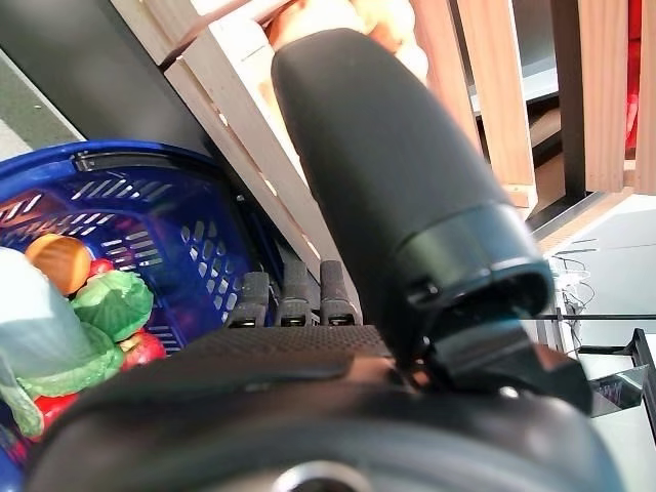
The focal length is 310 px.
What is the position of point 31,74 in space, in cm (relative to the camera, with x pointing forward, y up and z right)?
(47.7, 25.8, -45.3)

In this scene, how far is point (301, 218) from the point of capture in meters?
0.300

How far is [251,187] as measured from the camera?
0.319 meters

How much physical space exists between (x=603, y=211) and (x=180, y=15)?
60.1 centimetres

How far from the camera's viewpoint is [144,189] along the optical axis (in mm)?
353

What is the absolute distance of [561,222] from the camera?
0.503 meters

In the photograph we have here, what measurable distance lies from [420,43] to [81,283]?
0.580 m

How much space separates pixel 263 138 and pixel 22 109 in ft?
1.598

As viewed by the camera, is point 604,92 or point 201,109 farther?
point 604,92

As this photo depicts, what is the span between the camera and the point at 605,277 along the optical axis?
70.56 inches

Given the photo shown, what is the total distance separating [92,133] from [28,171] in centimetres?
32.5

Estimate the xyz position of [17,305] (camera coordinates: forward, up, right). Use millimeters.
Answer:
(220, -47, -217)

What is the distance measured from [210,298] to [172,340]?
11.9cm

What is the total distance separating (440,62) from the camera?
456 millimetres

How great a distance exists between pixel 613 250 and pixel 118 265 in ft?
7.700

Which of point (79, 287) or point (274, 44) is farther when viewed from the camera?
point (79, 287)

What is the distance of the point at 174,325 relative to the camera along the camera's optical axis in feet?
1.632

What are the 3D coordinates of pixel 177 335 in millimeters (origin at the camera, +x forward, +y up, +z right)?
(503, -153, -234)

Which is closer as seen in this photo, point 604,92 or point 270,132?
point 270,132

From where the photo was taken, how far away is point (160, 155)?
0.301 m

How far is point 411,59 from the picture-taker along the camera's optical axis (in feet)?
1.304
